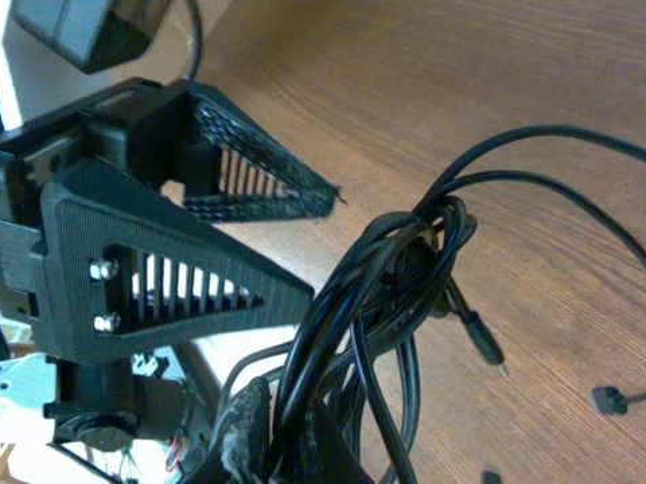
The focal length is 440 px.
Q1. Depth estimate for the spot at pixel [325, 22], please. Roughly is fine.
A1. about 63 cm

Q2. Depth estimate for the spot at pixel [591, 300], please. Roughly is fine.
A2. about 32 cm

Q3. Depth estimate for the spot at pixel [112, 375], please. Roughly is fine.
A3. about 37 cm

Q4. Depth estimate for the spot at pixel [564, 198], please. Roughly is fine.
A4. about 36 cm

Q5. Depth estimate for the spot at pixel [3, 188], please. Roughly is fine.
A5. about 11 cm

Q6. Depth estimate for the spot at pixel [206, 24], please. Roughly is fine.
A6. about 81 cm

